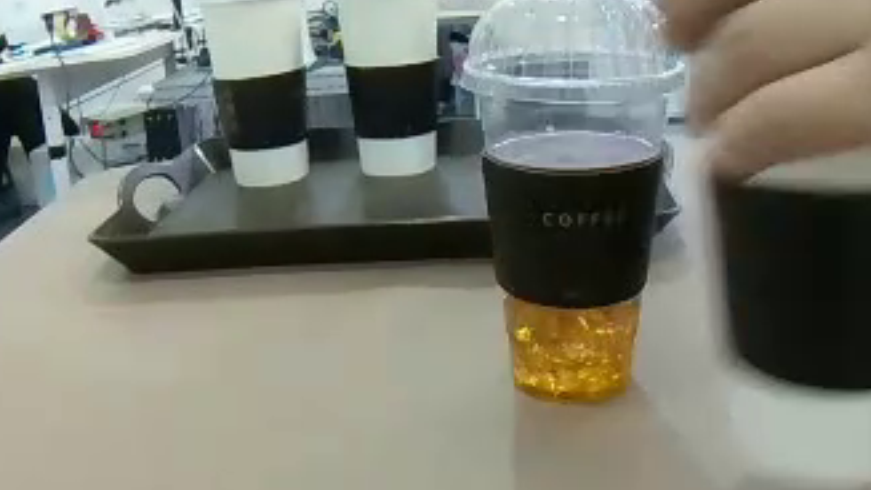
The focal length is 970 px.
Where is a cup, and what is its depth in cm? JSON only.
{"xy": [254, 17], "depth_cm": 68.7}
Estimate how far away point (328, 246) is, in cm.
59.7
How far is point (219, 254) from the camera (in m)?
0.599
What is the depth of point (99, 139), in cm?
292.9
